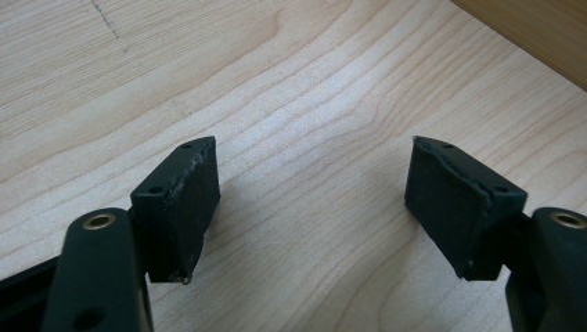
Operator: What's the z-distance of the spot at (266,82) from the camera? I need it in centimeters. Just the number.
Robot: 12.6
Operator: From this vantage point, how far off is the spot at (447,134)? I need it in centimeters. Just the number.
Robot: 11.5
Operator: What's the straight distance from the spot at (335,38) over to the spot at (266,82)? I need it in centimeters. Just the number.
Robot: 4.0
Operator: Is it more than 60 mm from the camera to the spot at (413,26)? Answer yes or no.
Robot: yes
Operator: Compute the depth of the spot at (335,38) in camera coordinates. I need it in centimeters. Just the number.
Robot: 13.7
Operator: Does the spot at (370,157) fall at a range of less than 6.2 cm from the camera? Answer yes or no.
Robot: no
